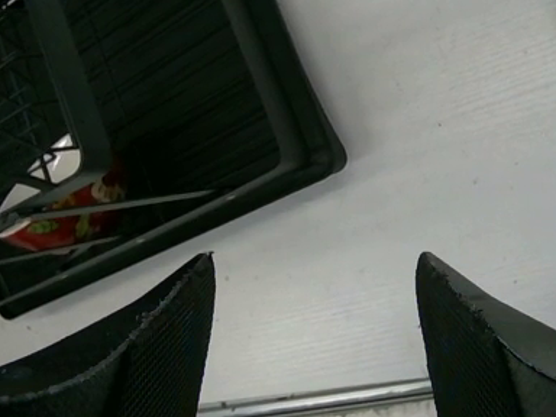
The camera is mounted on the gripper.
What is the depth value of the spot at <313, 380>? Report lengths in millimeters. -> 514 mm
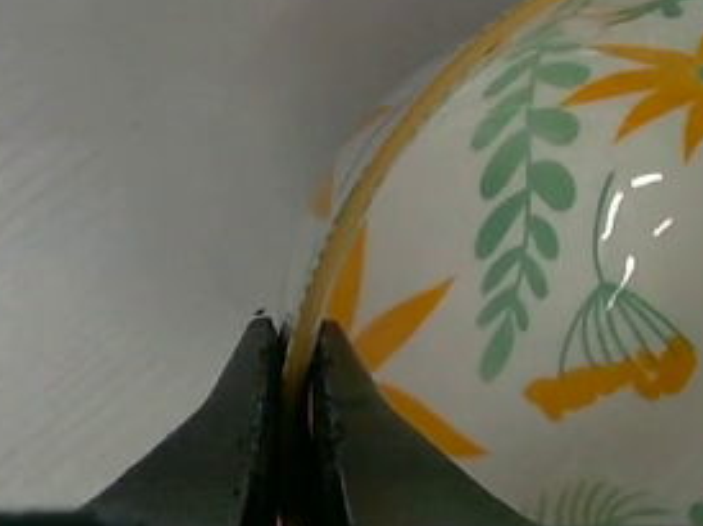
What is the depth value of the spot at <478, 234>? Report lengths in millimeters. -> 179 mm
